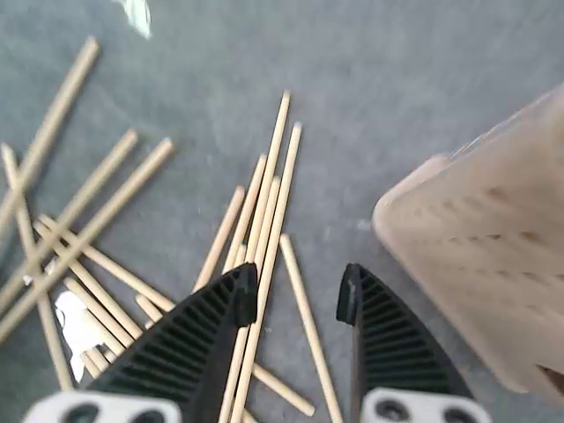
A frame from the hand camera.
Which one is less deep in the scene, the loose wooden chopsticks at (x=264, y=211) or the beige basket at (x=476, y=256)? Answer: beige basket
Let me know the depth of pixel (x=258, y=405). Report lengths in m. Answer: 0.229
Checking: how far is pixel (x=284, y=128) from the beige basket at (x=476, y=256)? Report lengths in m. Answer: 0.144
Quick one: depth of pixel (x=43, y=385)? Report lengths in m. Answer: 0.224
Can you tell how far pixel (x=144, y=94) is from the camera? Report lengths in m. Answer: 0.252
Find the depth of pixel (x=284, y=128). Report lengths in m. Answer: 0.254
Depth reading at pixel (x=219, y=314)? Report lengths in m. Answer: 0.106
